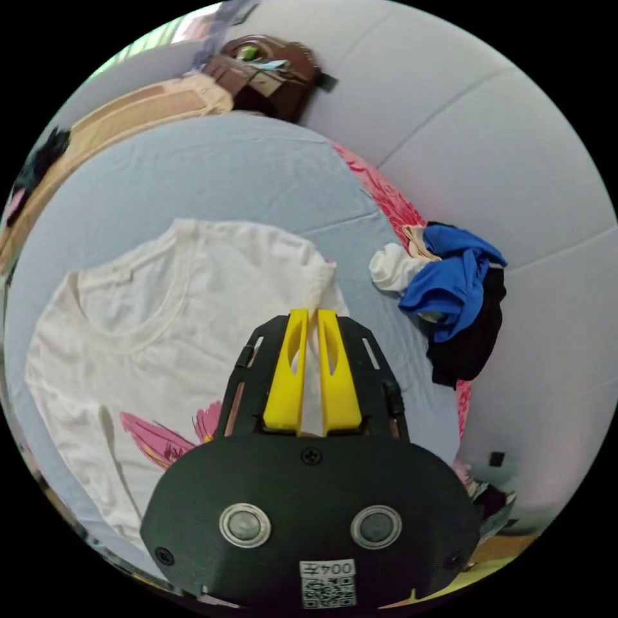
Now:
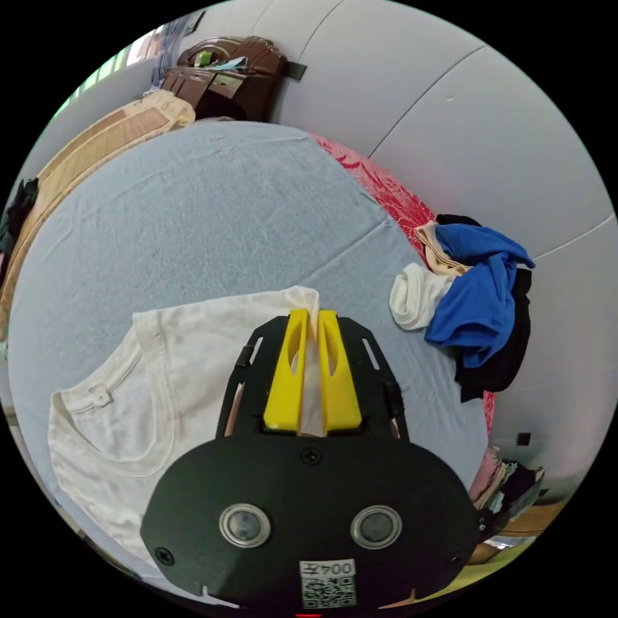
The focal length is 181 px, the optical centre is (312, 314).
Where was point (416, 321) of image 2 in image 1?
[389, 283]
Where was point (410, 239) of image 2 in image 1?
[396, 231]
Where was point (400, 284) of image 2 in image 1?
[379, 256]
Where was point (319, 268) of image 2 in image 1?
[317, 229]
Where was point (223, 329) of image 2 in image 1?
[240, 244]
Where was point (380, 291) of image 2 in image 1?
[362, 257]
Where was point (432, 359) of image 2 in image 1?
[404, 326]
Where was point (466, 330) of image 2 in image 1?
[434, 298]
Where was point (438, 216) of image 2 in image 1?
[428, 223]
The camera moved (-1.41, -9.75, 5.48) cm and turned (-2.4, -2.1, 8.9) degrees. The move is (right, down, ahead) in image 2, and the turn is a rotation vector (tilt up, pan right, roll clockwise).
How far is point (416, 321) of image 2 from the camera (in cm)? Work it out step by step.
In image 1: (389, 283)
Lens distortion: too large to triangulate
Estimated depth ≈ 23.6 cm
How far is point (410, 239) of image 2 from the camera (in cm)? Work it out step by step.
In image 1: (396, 231)
Lens distortion: too large to triangulate
Estimated depth ≈ 32.5 cm
